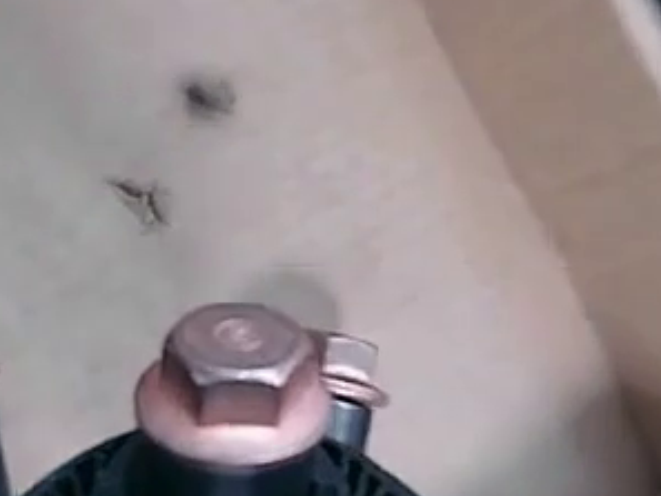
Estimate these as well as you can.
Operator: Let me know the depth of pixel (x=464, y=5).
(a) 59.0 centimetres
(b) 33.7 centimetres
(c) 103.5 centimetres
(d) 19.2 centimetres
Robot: d
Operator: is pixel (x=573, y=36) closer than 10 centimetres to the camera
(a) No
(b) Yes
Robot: a
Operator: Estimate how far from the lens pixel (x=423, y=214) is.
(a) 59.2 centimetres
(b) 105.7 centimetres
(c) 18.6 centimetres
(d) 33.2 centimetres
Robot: c
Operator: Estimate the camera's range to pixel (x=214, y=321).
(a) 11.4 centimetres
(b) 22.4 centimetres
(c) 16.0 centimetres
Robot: a
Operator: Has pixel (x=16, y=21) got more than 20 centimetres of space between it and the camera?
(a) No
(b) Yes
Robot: a
